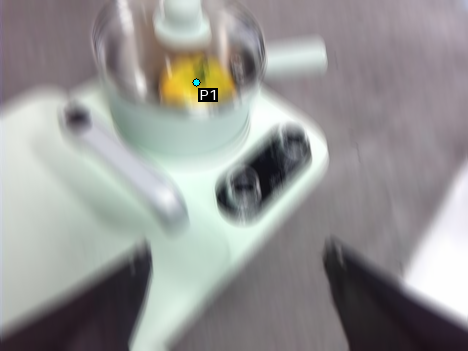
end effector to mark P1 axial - 23.5 cm
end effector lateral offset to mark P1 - left: 4.4 cm
